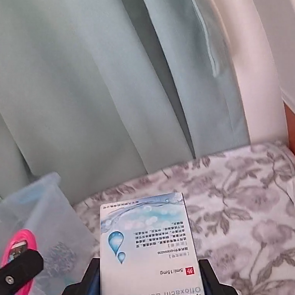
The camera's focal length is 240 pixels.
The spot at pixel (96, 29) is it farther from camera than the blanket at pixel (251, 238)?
Yes.
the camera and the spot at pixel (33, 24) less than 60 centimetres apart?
Yes.
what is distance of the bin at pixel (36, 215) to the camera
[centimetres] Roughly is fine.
30
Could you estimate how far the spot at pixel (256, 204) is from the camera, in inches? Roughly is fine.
14
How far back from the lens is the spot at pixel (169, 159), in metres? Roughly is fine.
0.51
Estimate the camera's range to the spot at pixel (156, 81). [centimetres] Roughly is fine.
41
